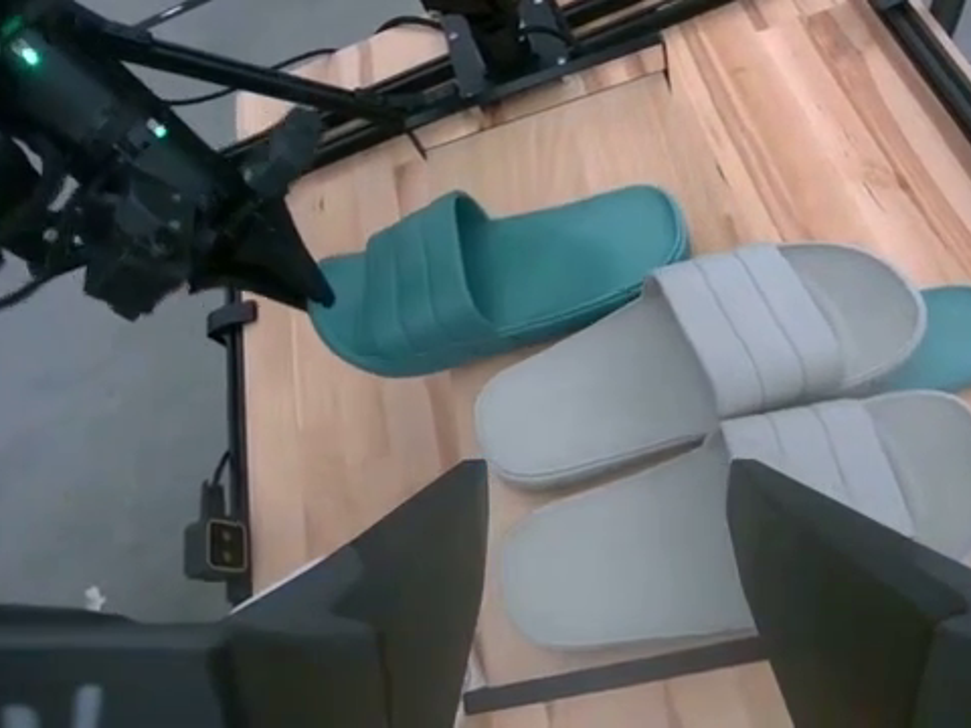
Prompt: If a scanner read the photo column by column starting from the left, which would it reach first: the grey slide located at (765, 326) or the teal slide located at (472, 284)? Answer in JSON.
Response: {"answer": "the teal slide"}

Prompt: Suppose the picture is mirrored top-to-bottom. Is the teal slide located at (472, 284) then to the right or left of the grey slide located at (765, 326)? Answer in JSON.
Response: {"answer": "left"}

